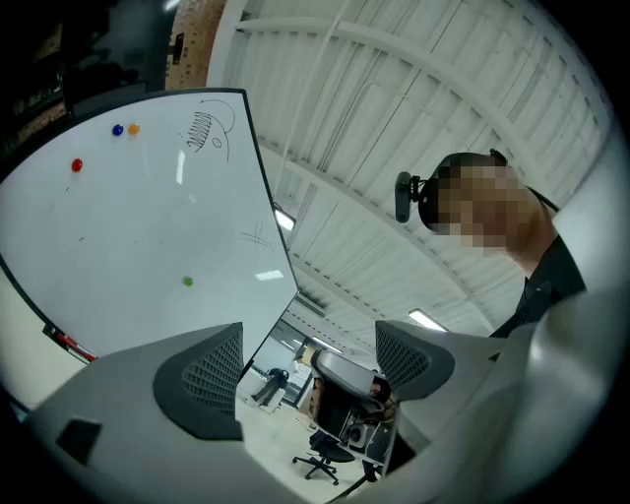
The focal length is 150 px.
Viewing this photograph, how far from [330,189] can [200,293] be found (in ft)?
5.110

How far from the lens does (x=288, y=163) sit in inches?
63.45

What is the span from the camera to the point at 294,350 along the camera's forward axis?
4988 mm

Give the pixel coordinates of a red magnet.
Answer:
(76, 164)

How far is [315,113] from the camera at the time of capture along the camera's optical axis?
127.3cm

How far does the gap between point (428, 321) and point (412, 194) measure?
2560mm

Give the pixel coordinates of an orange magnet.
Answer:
[133,129]

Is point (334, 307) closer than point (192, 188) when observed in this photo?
No

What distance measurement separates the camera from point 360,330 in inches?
149.20

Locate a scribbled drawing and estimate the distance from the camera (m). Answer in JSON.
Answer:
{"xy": [204, 129], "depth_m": 0.332}

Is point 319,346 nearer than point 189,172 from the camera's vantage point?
No

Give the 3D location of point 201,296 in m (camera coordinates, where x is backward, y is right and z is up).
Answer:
(-0.456, -0.415, -0.168)

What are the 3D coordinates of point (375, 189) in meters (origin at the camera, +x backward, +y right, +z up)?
(-1.554, 0.699, 0.707)

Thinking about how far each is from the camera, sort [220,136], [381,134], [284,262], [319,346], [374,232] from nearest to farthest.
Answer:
1. [220,136]
2. [284,262]
3. [381,134]
4. [374,232]
5. [319,346]

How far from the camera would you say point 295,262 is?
3.072 m

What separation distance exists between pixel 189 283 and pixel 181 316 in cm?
12.3

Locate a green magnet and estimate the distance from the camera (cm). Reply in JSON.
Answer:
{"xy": [187, 282], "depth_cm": 40.5}

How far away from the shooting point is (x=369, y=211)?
61.73 inches

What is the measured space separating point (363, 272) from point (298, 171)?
6.062 feet

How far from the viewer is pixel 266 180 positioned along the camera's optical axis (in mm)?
634

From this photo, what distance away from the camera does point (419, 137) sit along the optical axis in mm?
1015
